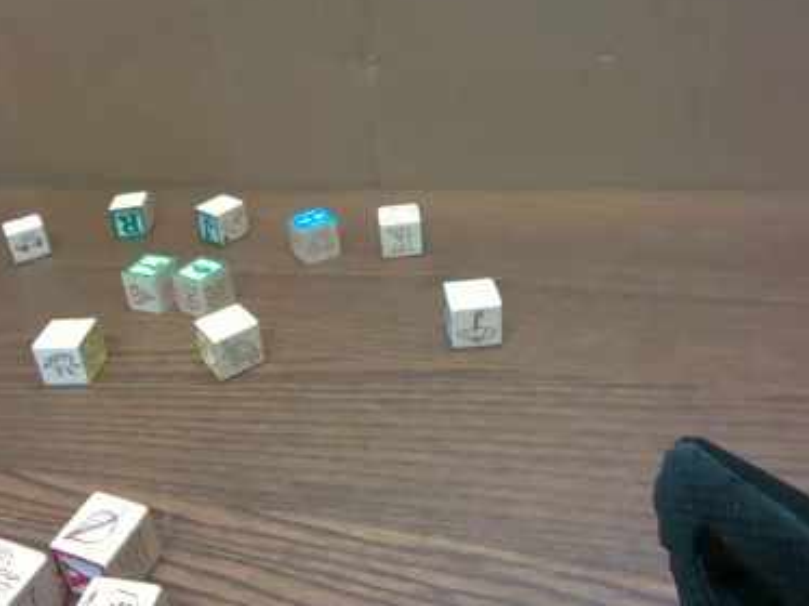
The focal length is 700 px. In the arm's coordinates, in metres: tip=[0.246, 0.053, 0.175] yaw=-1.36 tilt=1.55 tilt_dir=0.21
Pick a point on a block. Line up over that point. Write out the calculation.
Block: at (104, 544)
Going straight down, the gripper lands: below the picture
Offset right in the picture ≈ -0.109 m
Offset up in the picture ≈ 0.129 m
Picture right, in the arm's axes = (cos(yaw), sin(yaw)) = (cos(-1.36), sin(-1.36)) = (0.209, -0.978)
Picture up, in the arm's axes = (-sin(yaw), cos(yaw)) = (0.978, 0.209)
Move = offset right × picture right + offset up × picture up = -0.109 × (0.209, -0.978) + 0.129 × (0.978, 0.209) = (0.103, 0.134) m
New position = tip + move = (0.246, 0.053) + (0.103, 0.134) = (0.349, 0.187) m
Distance to move = √(0.103² + 0.134²) = 0.169 m
Already lined up (within 0.02 m)? 0.169 ≥ 0.02, so no
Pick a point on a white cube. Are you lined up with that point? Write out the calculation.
White cube: at (470, 295)
Going straight down, the gripper lands: below the picture
Offset right in the picture ≈ 0.069 m
Offset up in the picture ≈ 0.289 m
Picture right, in the arm's axes = (cos(yaw), sin(yaw)) = (cos(-1.36), sin(-1.36)) = (0.209, -0.978)
Picture up, in the arm's axes = (-sin(yaw), cos(yaw)) = (0.978, 0.209)
Move = offset right × picture right + offset up × picture up = 0.069 × (0.209, -0.978) + 0.289 × (0.978, 0.209) = (0.297, -0.007) m
New position = tip + move = (0.246, 0.053) + (0.297, -0.007) = (0.543, 0.046) m
Distance to move = √(0.297² + (-0.007)²) = 0.297 m
Lined up (within 0.02 m)? 0.297 ≥ 0.02, so no
